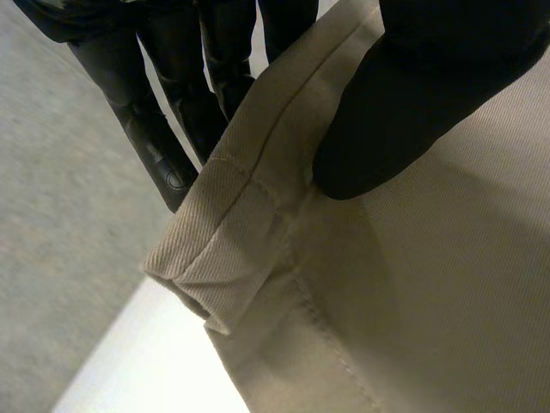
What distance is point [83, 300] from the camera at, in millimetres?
The depth is 599 mm.
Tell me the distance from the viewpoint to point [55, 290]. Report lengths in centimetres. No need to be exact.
Its depth is about 58 cm.
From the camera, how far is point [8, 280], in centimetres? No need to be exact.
It's about 54 cm away.
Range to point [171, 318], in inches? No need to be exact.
Looks like 17 in.
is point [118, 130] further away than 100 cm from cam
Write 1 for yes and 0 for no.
0
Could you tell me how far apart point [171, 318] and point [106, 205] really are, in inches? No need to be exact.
Approximately 11 in.
